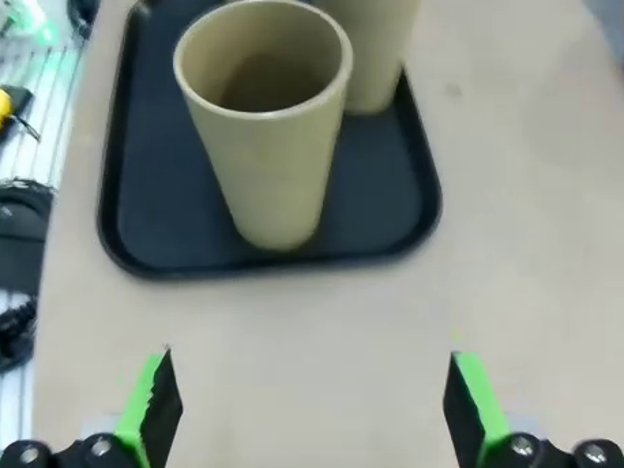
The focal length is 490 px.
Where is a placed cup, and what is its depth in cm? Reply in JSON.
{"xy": [263, 66], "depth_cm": 28.7}
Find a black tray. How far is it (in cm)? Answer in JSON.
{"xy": [166, 227], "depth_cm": 36.4}
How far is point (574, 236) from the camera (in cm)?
36.6
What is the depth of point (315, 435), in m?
0.297
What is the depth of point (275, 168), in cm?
25.1
